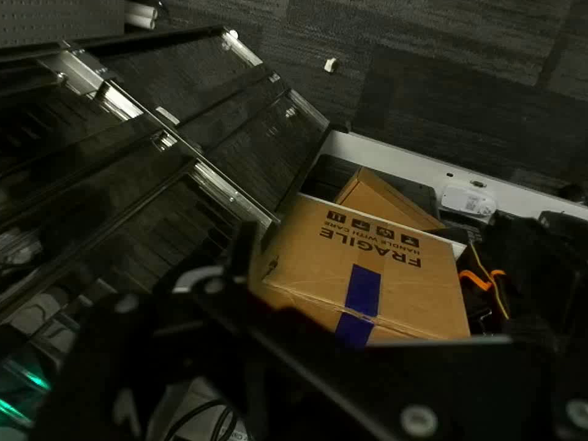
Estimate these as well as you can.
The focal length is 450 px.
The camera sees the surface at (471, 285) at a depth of seventy-seven centimetres.
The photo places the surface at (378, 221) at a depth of eighty-four centimetres.
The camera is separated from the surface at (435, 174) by one hundred four centimetres.
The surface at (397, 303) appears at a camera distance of sixty-five centimetres.
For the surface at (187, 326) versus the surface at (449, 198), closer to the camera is the surface at (187, 326).
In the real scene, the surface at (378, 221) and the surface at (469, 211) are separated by thirty centimetres, point to point.
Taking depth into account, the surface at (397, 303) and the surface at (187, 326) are fifty-eight centimetres apart.
